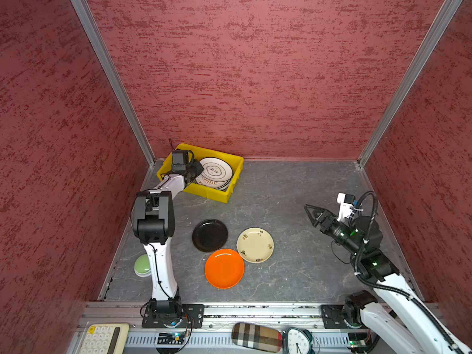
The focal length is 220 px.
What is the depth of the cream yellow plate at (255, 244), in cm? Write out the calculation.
Endpoints: (255, 226), (255, 263)
Real size ≈ 15.1 cm
Size in pixels = 263 − 226 = 37 px
Depth = focal length × real size ÷ size in pixels = 220 × 15.1 ÷ 37 = 89.8 cm
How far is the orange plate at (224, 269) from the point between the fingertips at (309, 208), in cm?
39.7
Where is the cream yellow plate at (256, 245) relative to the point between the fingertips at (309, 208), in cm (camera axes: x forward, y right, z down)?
16.1, -17.6, 17.4
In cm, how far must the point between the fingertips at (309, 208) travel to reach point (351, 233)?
17.6
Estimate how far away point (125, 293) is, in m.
0.800
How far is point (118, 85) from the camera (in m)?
0.926
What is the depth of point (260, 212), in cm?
103.3
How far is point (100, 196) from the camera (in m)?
0.844
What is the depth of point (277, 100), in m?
0.995
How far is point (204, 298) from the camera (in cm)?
79.0
